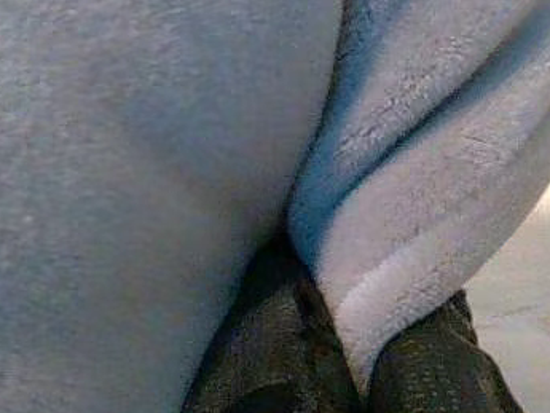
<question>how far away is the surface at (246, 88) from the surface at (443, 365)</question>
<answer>36 millimetres</answer>
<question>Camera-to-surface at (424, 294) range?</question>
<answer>71 millimetres</answer>
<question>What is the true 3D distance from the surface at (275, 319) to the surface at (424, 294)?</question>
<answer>17 millimetres</answer>
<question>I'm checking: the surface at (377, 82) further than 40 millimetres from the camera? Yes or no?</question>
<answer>yes</answer>
